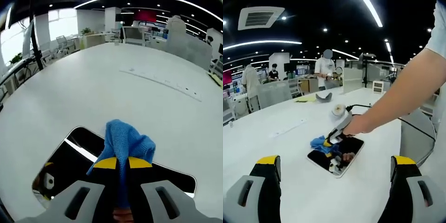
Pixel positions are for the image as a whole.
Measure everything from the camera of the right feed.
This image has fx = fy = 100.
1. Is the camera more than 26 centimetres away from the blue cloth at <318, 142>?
Yes
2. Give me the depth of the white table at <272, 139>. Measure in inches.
Around 17.3 inches
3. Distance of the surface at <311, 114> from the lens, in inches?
Around 29.2 inches
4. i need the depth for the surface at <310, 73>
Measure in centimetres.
Around 566.4 centimetres
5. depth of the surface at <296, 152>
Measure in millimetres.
Around 379 millimetres
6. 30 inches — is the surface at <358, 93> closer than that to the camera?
No
